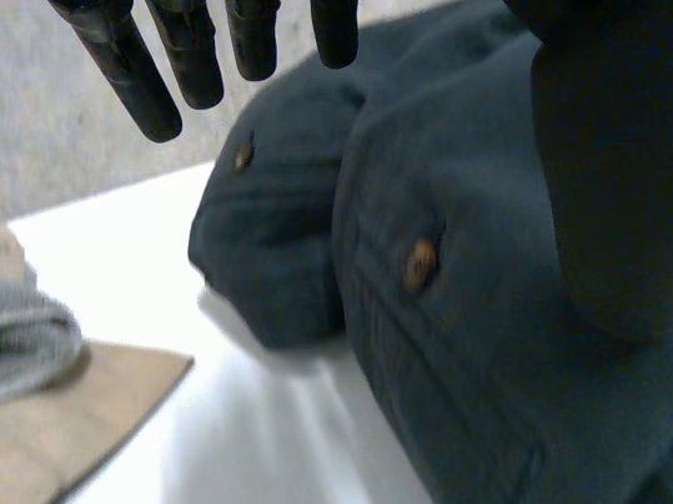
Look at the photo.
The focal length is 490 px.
For the point at x=181, y=169 and the point at x=73, y=293, which is farther from the camera?
Answer:
the point at x=181, y=169
Does the point at x=76, y=303 lie beyond 20 centimetres of the camera? Yes or no?
Answer:
yes
Which has the larger distance to the camera, the point at x=132, y=225 or the point at x=136, y=266?
Answer:
the point at x=132, y=225
How far off is the point at x=88, y=312 from whoever took this picture?
Answer:
42 centimetres
How far is the point at x=53, y=331 from where the picture was taken?
Answer:
28 centimetres
Report the point-to-point distance between the point at x=132, y=225 and the point at x=136, y=266.
Answer:
9 centimetres
